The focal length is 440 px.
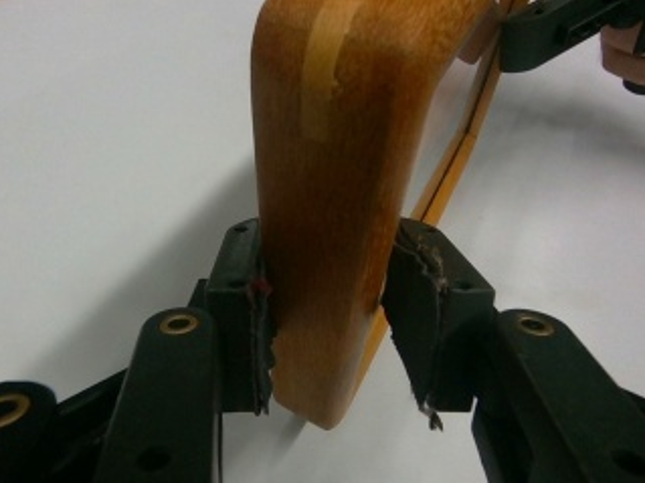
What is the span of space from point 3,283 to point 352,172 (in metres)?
0.159

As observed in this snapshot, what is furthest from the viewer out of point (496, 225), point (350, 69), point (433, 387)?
point (496, 225)

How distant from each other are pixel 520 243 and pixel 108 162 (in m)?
0.206

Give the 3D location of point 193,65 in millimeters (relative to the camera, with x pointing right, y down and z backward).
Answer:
(-79, -108, -262)

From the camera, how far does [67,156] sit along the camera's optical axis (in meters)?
0.201

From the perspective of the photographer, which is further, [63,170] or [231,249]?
[63,170]

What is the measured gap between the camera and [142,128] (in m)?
0.222

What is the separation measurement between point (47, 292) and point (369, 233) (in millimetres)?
144

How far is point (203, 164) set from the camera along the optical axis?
0.215m

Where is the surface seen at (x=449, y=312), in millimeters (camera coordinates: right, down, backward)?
(21, 12, -76)

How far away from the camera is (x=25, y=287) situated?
0.522 feet

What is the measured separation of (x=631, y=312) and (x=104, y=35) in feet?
1.075

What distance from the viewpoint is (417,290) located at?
0.278ft

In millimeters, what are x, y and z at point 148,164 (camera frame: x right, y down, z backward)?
(-85, -37, -208)

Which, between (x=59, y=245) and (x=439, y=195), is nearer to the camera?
(x=59, y=245)

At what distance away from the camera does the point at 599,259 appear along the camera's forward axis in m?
0.230

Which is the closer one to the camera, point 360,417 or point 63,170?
point 360,417

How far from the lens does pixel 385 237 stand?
7.6cm

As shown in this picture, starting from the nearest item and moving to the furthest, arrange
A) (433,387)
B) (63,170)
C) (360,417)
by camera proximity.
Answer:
1. (433,387)
2. (360,417)
3. (63,170)

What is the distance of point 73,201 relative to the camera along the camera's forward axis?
18.6 centimetres

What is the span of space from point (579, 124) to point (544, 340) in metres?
0.285

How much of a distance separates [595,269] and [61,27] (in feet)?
1.098

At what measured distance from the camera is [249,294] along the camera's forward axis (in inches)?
2.96
